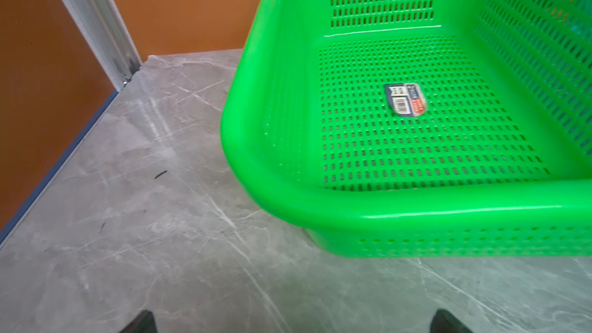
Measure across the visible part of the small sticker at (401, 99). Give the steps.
Actual size ≈ 3.7 cm
Endpoints: (388, 101), (425, 98)
Apparent size = √((425 - 388)² + (101 - 98)²) = 37 px
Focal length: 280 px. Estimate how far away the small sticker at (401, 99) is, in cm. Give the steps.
Distance from the camera = focal length × actual size / apparent size = 280 × 3.7 / 37 = 28.0 cm
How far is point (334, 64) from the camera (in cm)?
34.8
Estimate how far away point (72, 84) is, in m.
0.37
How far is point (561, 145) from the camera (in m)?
0.22
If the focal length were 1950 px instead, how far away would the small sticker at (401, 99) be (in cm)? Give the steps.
Distance from the camera = focal length × actual size / apparent size = 1950 × 3.7 / 37 = 195.0 cm
